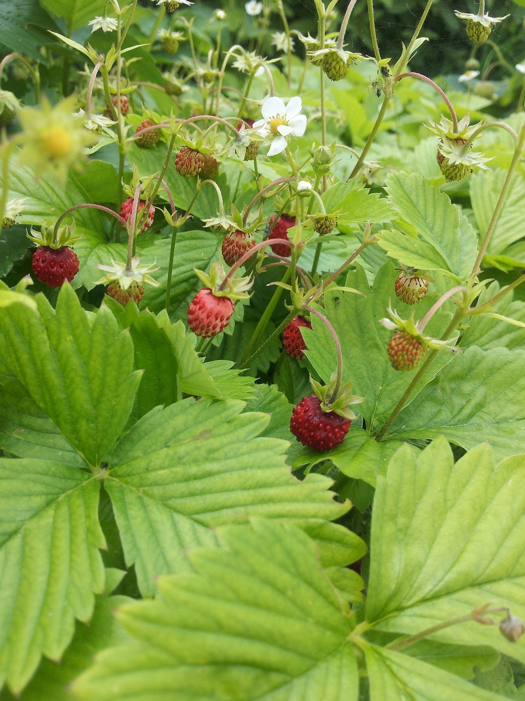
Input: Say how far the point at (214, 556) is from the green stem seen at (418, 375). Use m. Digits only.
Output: 0.067
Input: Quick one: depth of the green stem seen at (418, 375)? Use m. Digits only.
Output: 0.180
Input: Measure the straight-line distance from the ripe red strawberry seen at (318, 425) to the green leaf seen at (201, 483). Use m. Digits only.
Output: 0.032
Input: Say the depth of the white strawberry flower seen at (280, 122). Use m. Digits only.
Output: 0.206
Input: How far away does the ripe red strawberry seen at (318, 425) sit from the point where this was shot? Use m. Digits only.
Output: 0.177
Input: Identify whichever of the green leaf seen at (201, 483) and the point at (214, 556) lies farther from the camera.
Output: green leaf seen at (201, 483)
